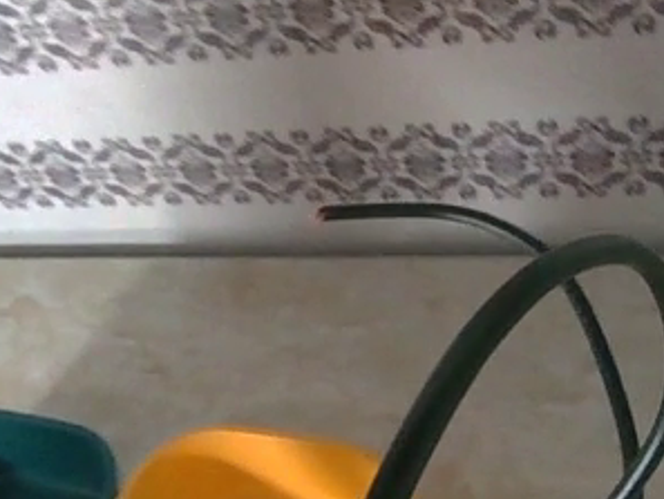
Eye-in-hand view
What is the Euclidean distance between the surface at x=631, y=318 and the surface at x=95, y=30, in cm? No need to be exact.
42
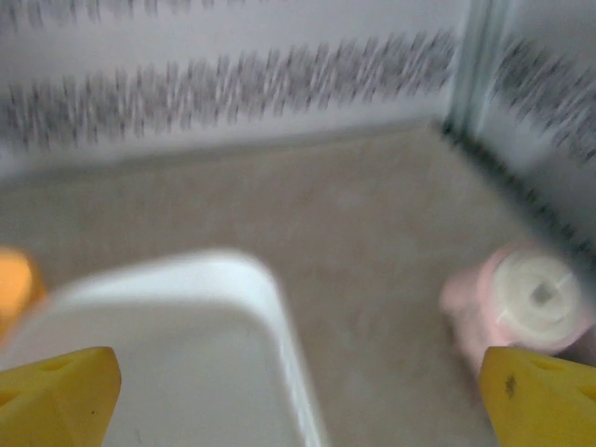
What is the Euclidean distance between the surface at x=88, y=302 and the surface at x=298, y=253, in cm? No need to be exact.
17
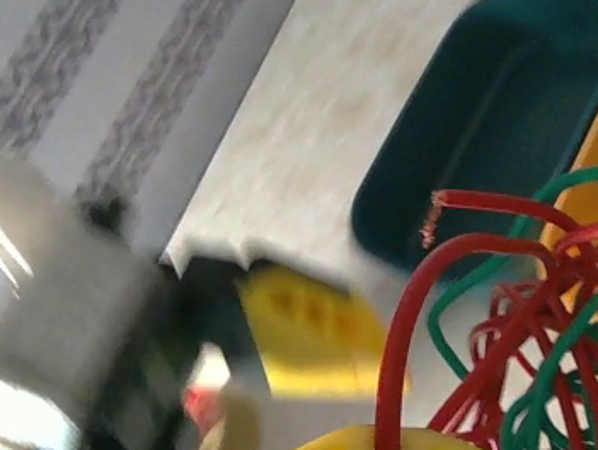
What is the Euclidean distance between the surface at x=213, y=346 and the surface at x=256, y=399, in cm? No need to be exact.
35
